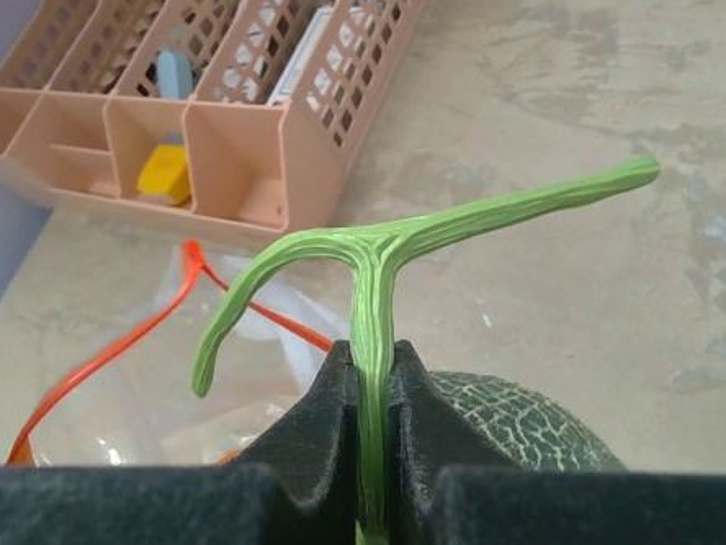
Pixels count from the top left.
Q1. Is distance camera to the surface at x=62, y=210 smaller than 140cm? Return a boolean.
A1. True

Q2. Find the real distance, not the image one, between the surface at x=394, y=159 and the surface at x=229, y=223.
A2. Approximately 12.6cm

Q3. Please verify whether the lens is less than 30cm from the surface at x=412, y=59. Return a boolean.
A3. False

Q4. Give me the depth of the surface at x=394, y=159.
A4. Approximately 46.5cm

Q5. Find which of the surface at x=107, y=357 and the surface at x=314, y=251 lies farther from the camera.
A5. The surface at x=107, y=357

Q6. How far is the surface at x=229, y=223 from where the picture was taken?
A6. Approximately 44.0cm

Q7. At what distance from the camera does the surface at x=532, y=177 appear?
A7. Approximately 41.5cm

